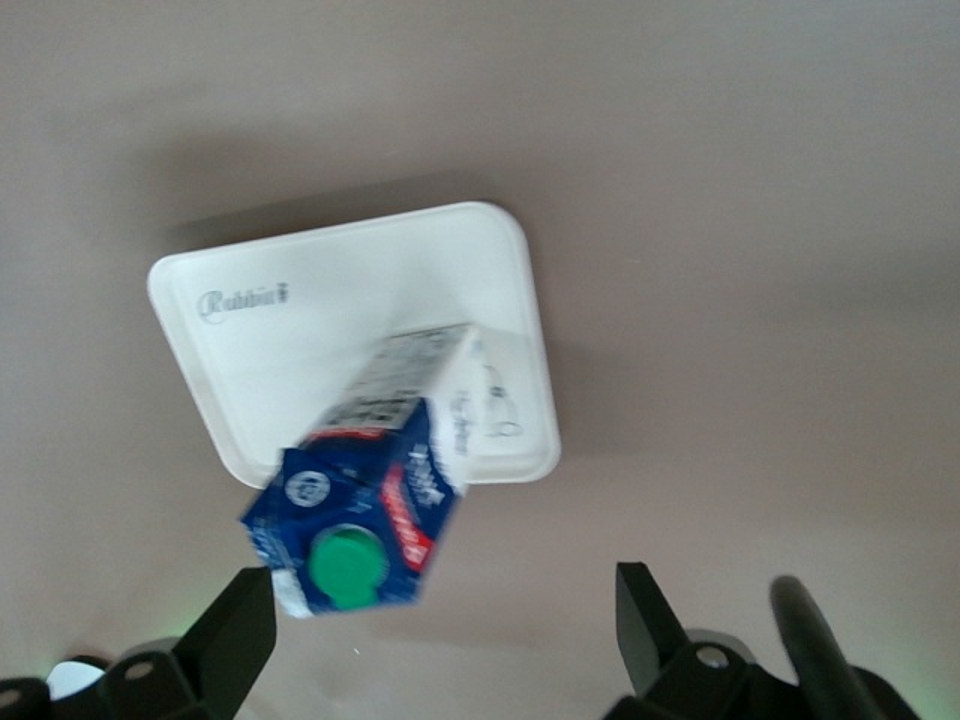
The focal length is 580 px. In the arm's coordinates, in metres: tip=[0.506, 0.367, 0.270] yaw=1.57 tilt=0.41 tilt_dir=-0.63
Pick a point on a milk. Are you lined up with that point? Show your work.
Milk: pixel (366, 510)
Spot straight below the gripper: (560, 286)
Gap right in the image ~ -0.063 m
Gap up in the image ~ -0.051 m
Image right, in the arm's axes = (cos(yaw), sin(yaw)) = (cos(1.57), sin(1.57)) = (0.001, 1.000)
Image up, in the arm's axes = (-sin(yaw), cos(yaw)) = (-1.000, 0.001)
Move = gap right * image right + gap up * image up = -0.063 * (0.001, 1.000) + (-0.051) * (-1.000, 0.001) = (0.051, -0.063) m
New position = tip + move = (0.506, 0.367) + (0.051, -0.063) = (0.557, 0.304) m
Distance to move = sqrt(0.051**2 + (-0.063)**2) = 0.081 m
Lined up (within 0.02 m)? 0.081 >= 0.02, so no
